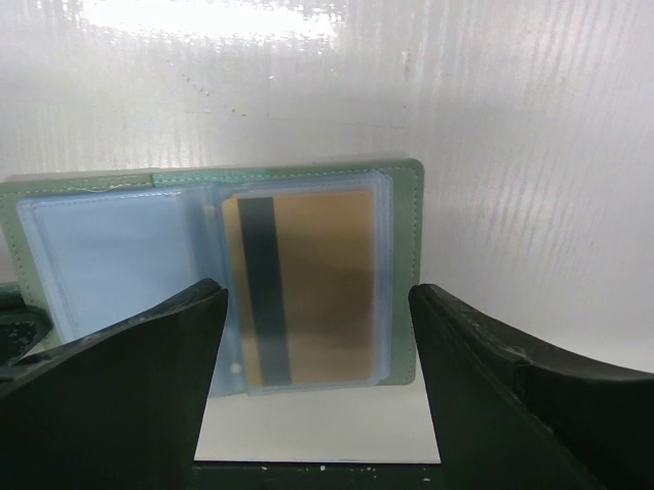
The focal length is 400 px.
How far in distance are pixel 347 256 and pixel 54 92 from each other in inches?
4.67

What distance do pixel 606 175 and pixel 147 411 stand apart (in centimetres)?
18.5

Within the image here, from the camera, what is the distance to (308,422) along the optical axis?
0.198 meters

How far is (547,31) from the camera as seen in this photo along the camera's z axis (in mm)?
145

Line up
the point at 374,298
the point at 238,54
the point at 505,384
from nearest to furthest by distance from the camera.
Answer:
the point at 505,384
the point at 238,54
the point at 374,298

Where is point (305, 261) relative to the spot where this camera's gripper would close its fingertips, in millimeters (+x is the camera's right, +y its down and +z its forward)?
(-7, -10, 10)

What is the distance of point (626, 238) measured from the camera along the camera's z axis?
0.585 feet

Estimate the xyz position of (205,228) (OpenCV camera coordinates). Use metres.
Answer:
(-0.046, -0.005, 0.151)

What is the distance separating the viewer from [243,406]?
0.626ft

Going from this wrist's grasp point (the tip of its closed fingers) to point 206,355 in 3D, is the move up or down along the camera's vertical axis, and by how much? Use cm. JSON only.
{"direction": "down", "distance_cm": 1.8}

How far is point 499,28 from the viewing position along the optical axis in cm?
14.3

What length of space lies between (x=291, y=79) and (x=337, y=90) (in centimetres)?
1.7

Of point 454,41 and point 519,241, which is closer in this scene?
point 454,41

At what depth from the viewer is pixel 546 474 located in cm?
6.8

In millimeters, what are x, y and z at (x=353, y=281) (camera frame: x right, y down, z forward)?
(10, 17, 166)

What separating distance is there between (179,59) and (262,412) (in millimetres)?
156

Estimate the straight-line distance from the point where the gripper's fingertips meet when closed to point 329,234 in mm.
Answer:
23

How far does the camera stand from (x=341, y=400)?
0.640ft

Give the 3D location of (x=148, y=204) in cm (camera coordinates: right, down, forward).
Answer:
(-6.6, -1.3, 14.7)

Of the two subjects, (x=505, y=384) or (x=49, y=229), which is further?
(x=49, y=229)

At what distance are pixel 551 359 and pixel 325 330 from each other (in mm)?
105

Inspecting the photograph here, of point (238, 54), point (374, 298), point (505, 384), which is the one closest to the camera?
point (505, 384)

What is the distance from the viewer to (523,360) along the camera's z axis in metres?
0.077

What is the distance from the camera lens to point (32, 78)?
0.134 m

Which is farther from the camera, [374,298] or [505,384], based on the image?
[374,298]

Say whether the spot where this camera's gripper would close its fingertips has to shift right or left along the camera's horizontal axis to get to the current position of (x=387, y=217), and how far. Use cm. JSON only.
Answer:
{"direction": "right", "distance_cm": 2.6}
